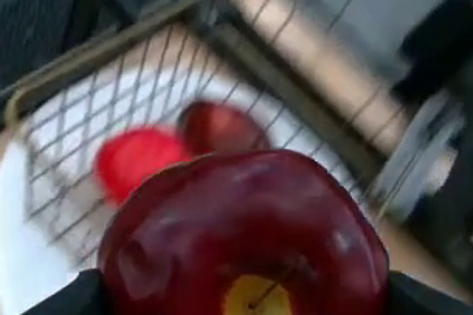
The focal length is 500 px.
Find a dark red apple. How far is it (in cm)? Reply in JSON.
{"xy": [247, 298], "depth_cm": 9.2}
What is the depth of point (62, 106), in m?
0.437
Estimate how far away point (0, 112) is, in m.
0.399
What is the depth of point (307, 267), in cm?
9.1
